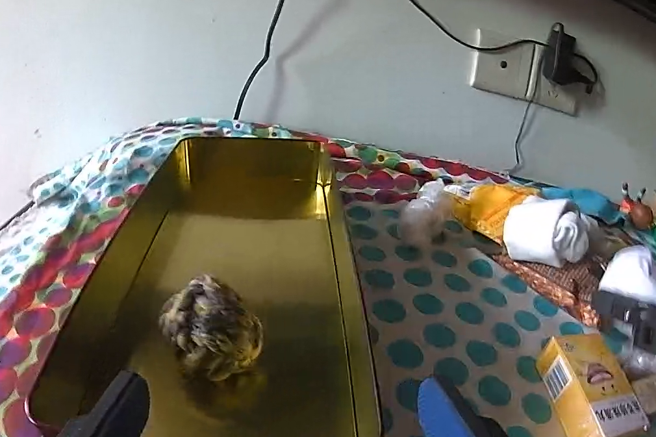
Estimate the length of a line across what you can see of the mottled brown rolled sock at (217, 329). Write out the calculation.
True size ~ 4.6 cm
Opposite edges: (174, 350), (253, 312)
Size in pixels = sqrt((253 - 174)**2 + (350 - 312)**2) = 88 px
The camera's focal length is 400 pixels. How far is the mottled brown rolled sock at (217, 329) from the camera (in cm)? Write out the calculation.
Distance = focal length * true size / size in pixels = 400 * 4.6 / 88 = 20.9 cm
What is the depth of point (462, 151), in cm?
52.0
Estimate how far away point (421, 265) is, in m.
0.323
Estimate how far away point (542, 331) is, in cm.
26.1
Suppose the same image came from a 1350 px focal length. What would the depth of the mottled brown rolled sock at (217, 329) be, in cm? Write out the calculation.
Distance = focal length * true size / size in pixels = 1350 * 4.6 / 88 = 70.6 cm
